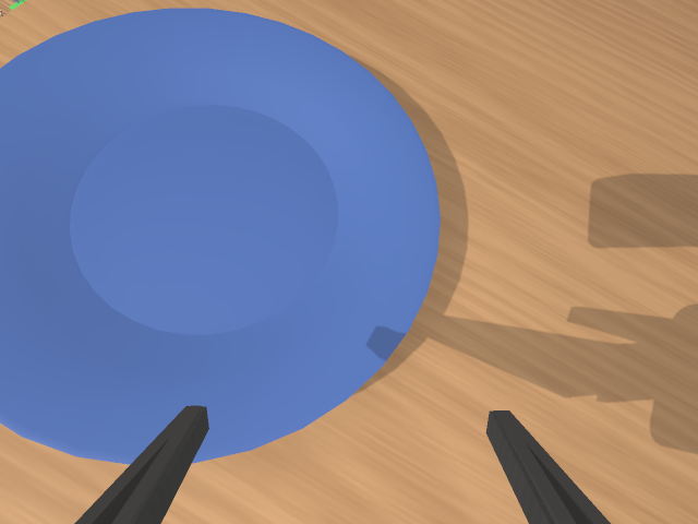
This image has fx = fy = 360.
Are the camera and the plate at column 201, row 231 separated by more than 80 mm?
1: No 2: Yes

2

Are the camera and pixel column 122, row 35 separated by more than 300 mm?
1: No 2: Yes

1

Are the camera and pixel column 482, row 264 separated by more than 300 mm?
1: No 2: Yes

1

